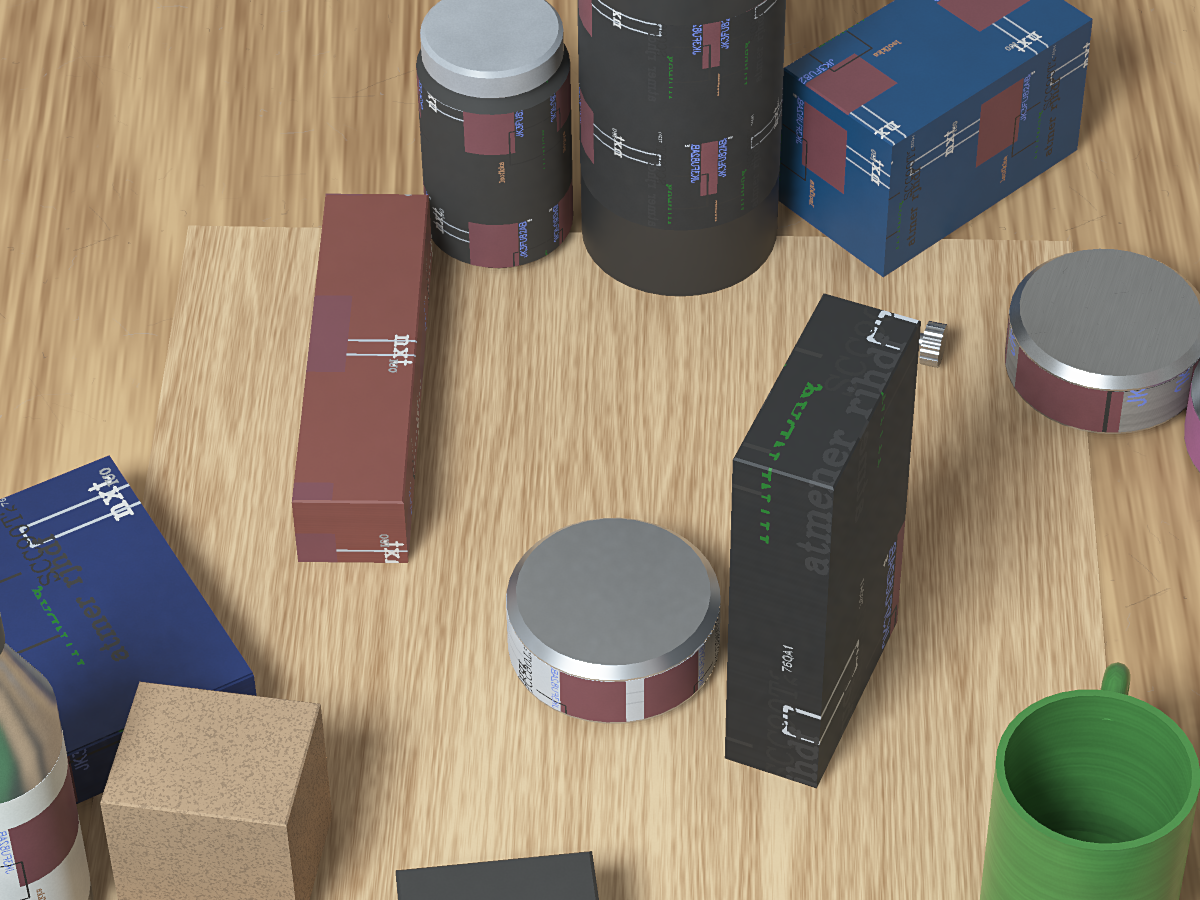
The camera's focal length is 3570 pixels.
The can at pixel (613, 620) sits 1.40 m from the camera.
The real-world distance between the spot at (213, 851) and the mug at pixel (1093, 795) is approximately 0.33 m.
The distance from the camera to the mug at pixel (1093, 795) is 1.35 m.
